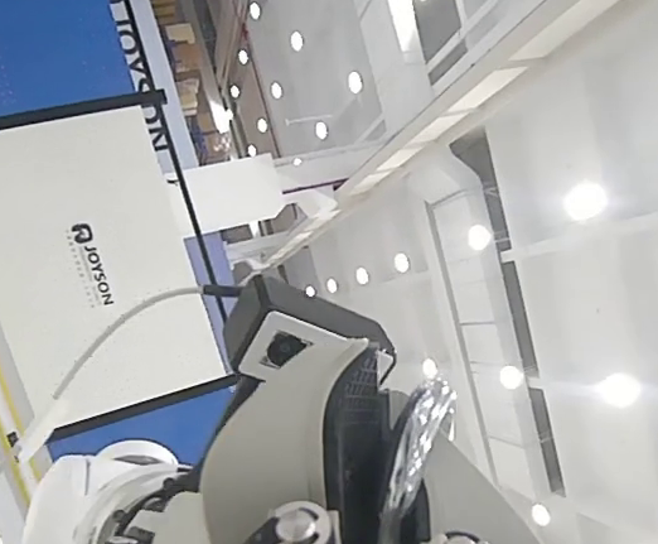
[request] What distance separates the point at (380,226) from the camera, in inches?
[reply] 299.6 inches
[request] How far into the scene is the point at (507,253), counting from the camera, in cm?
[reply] 603.0 centimetres
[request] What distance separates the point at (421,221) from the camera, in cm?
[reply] 697.1 centimetres
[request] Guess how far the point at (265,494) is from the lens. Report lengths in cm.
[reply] 10.5 centimetres
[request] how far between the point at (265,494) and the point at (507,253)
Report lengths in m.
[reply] 6.193 metres
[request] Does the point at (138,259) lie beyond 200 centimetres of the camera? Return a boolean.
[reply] True
